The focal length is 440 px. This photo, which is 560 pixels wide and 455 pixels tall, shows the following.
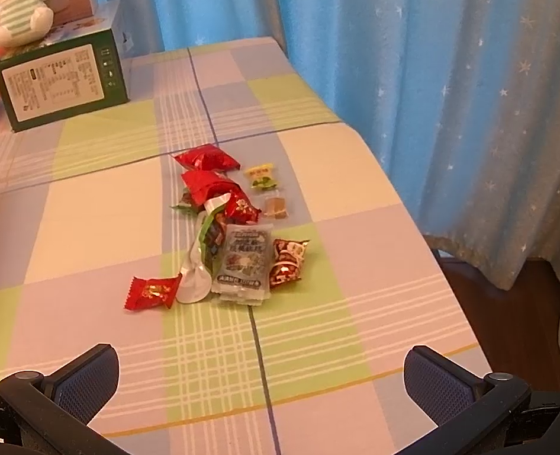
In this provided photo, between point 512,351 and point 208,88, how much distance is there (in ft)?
3.597

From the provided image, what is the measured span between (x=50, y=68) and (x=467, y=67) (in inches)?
34.49

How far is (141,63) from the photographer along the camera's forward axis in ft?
2.599

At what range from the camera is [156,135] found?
1.865 ft

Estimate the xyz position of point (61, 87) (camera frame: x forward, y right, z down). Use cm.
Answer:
(60.3, -33.3, -21.9)

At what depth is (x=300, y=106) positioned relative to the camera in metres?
0.608

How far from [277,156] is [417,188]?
0.783 m

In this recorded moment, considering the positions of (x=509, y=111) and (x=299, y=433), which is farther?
(x=509, y=111)

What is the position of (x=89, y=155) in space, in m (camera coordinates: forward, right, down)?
(0.547, -0.252, -0.097)

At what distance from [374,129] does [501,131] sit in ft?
1.143

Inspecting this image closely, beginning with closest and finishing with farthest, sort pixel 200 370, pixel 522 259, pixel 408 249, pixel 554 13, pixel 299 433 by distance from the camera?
pixel 299 433, pixel 200 370, pixel 408 249, pixel 554 13, pixel 522 259

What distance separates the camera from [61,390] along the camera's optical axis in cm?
8.8

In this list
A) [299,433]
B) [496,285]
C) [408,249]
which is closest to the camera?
[299,433]

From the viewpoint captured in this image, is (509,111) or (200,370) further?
(509,111)

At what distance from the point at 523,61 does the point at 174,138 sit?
832 mm

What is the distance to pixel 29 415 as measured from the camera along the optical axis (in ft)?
0.221

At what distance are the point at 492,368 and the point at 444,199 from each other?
50.7cm

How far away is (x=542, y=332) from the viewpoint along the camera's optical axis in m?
1.177

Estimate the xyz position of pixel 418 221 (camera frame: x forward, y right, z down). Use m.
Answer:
(1.300, 0.418, -0.019)

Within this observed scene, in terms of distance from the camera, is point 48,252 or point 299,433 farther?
point 48,252

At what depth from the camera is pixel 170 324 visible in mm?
349

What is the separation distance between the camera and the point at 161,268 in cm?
39.7

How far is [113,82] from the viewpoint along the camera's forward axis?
0.626 meters
